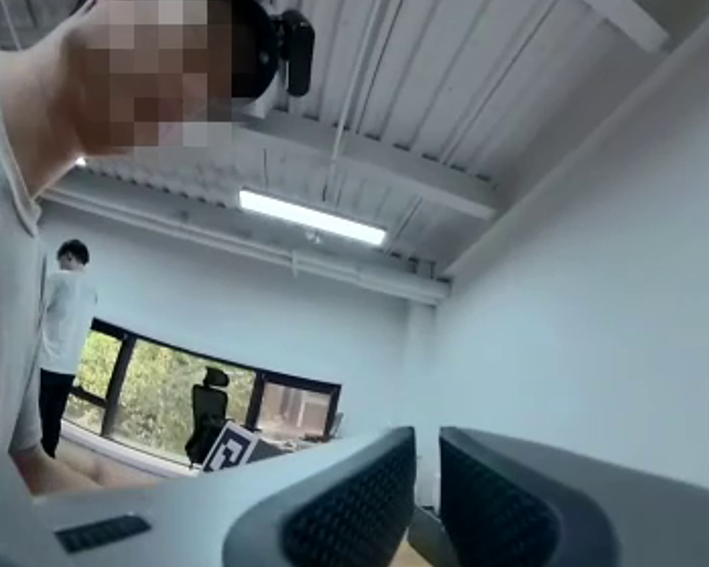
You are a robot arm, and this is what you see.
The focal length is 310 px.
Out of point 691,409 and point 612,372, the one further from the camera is point 612,372.
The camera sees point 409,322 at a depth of 3.54 m.
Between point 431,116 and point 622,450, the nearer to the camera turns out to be point 622,450.
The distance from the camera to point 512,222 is 2.14 m.
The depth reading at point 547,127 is 1.68 m.
